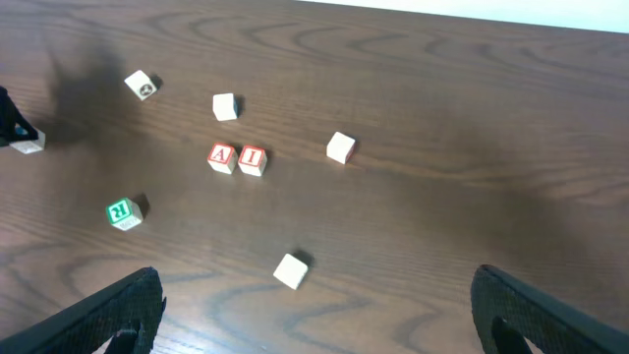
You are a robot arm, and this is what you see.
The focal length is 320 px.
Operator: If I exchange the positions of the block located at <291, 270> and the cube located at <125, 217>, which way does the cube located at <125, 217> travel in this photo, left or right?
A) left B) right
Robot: B)
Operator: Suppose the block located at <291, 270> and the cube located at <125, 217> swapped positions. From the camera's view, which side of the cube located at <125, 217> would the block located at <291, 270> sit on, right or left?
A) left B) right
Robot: A)
